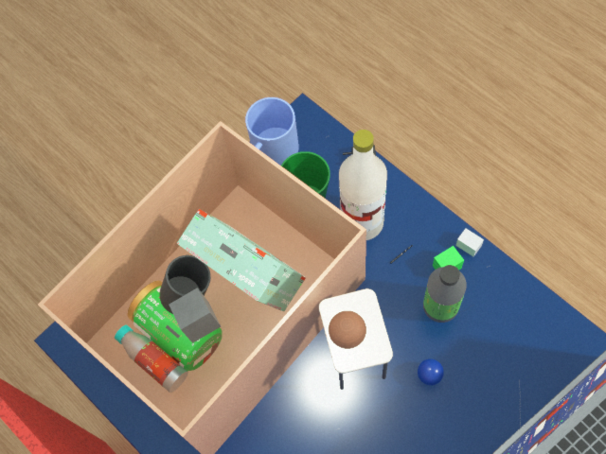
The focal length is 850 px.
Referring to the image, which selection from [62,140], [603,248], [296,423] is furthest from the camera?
[62,140]

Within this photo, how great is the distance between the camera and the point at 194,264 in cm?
135.2

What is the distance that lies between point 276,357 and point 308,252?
0.25 m

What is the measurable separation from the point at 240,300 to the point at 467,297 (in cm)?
38.8

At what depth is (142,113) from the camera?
2486 mm

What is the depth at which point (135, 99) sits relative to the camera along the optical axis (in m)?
2.50

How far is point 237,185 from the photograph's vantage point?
1562 millimetres

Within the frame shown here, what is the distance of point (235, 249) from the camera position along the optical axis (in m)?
1.29

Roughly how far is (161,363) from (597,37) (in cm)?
175.4

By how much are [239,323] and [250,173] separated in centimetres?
25.8

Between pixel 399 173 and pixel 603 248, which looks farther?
pixel 603 248

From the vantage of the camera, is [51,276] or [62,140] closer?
[51,276]

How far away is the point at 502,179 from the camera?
2334mm

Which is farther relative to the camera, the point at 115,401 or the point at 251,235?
the point at 251,235

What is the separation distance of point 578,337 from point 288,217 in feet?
1.73

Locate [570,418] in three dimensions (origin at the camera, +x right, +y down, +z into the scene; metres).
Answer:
(0.424, 0.304, 1.354)

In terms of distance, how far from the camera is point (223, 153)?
56.58 inches

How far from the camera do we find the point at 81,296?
1.34 m

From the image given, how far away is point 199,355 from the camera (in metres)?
1.38

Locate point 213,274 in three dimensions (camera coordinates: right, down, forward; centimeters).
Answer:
(-15.7, 8.4, 149.7)

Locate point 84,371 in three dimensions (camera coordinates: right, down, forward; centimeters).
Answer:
(-36.9, 24.4, 144.4)

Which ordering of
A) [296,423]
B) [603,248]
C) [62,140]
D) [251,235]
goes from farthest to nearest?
[62,140]
[603,248]
[251,235]
[296,423]

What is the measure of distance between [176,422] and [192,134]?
120.6cm
